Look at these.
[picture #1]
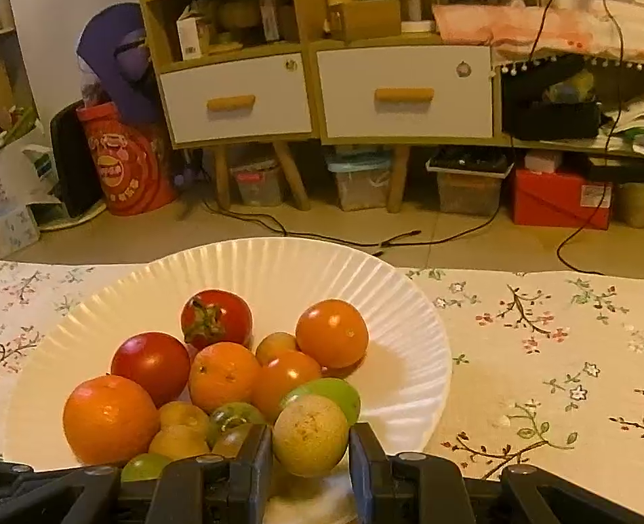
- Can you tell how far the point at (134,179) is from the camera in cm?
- About 132 cm.
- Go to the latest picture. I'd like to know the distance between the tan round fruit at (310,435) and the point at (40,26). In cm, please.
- About 181 cm.
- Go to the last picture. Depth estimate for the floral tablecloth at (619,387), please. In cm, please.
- About 21 cm.
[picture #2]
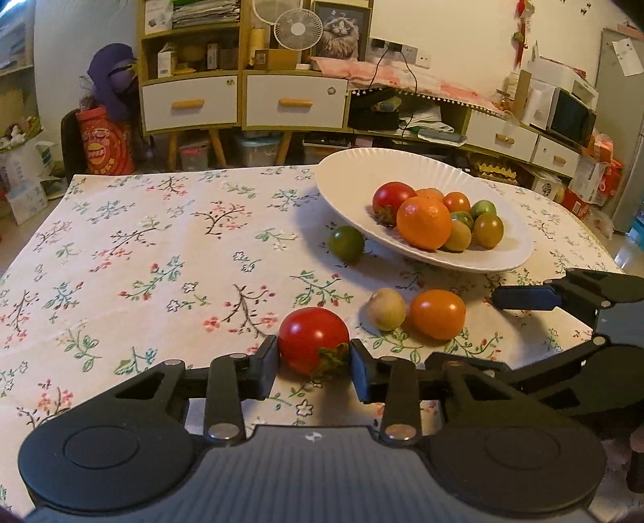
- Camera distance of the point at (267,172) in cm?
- About 33 cm.
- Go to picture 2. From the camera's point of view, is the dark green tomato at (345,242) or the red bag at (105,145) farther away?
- The red bag.
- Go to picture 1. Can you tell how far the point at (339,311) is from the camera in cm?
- About 22 cm.
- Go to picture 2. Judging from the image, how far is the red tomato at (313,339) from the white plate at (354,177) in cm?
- About 20 cm.
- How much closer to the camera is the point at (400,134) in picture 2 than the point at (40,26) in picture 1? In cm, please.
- 37 cm.
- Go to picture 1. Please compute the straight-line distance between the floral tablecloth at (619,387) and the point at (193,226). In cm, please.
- About 113 cm.
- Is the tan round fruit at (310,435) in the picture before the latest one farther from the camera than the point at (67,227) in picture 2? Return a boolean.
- False
